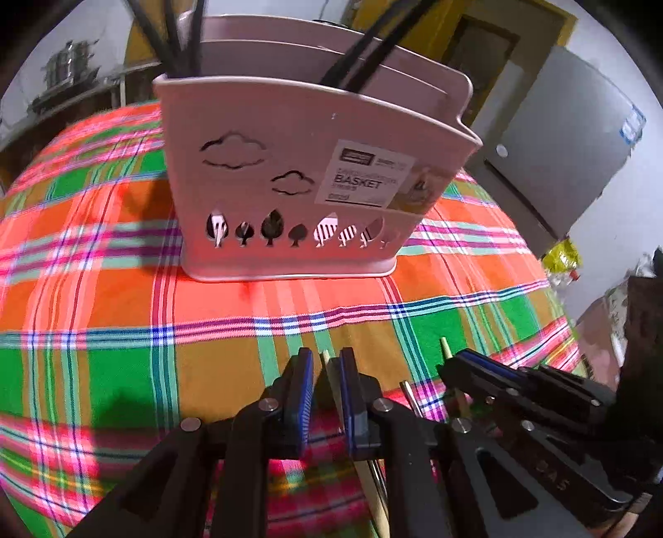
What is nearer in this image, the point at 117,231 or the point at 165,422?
the point at 165,422

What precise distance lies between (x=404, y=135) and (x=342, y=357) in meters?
0.098

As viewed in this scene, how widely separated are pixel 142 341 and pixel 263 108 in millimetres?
121

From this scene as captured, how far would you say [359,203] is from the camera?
0.388 feet

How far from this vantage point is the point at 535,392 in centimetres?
10.5

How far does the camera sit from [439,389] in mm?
137

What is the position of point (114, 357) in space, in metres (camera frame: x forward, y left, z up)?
(0.094, 0.111, -0.035)

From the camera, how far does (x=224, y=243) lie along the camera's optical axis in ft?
0.404

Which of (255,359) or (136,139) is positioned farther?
(136,139)

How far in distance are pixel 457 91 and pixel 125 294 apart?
225 millimetres

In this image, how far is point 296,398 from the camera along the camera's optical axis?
8.3cm

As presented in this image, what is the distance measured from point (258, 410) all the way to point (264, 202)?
8.5 cm

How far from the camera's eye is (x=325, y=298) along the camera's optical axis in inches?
5.96

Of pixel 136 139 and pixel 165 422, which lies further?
pixel 136 139

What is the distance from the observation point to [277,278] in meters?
0.149

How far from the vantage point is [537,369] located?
120 millimetres

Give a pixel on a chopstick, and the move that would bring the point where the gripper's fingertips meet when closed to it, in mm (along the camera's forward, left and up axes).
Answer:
[331,372], offset (-10, -2, -6)

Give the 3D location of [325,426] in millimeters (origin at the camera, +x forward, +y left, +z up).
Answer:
(111, 1, -67)
